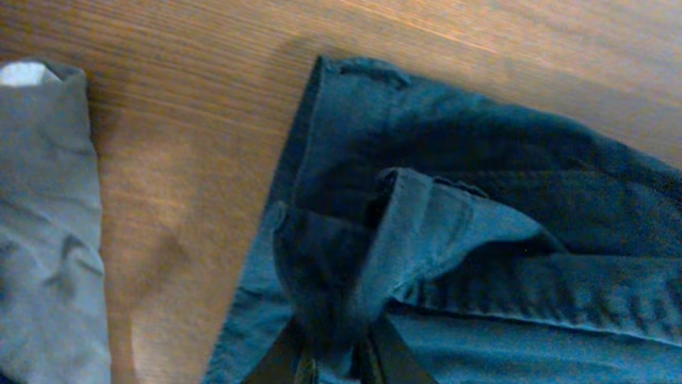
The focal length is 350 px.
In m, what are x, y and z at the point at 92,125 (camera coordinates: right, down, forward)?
(-0.135, -0.036, 0.185)

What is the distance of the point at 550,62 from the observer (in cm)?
26.2

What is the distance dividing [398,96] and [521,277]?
0.13 metres

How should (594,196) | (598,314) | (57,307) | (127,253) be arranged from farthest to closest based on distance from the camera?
(594,196)
(598,314)
(127,253)
(57,307)

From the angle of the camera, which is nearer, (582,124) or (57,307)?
(57,307)

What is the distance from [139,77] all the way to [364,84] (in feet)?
0.43

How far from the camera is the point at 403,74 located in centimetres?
22.2

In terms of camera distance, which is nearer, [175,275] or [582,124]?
[175,275]

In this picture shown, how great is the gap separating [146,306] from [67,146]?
0.09m

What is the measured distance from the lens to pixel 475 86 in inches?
9.57

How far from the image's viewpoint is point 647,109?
0.28 metres

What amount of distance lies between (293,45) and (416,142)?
0.10 metres

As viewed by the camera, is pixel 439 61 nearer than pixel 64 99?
No

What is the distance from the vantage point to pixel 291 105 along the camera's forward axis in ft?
0.69

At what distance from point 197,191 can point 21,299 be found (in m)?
0.09

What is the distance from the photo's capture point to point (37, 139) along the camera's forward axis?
16.1 centimetres

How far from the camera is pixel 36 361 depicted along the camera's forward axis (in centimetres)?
15.0

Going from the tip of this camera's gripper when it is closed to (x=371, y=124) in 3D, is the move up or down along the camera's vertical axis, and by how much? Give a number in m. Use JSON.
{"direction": "up", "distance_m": 0.076}

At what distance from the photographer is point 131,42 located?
0.20 meters

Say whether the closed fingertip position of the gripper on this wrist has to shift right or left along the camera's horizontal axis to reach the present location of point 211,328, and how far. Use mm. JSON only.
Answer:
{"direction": "left", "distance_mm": 69}

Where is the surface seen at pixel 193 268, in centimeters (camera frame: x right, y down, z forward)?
(-8.0, 4.0, 18.5)

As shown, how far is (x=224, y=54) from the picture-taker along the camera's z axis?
207 millimetres

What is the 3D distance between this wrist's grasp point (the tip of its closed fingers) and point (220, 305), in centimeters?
11.4

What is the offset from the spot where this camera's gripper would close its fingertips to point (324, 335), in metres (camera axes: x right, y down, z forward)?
(-0.003, -0.004, -0.024)

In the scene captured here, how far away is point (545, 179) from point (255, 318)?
205 mm

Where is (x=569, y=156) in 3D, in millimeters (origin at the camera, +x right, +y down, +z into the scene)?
(160, -26, 242)

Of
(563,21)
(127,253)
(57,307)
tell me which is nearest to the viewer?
(57,307)
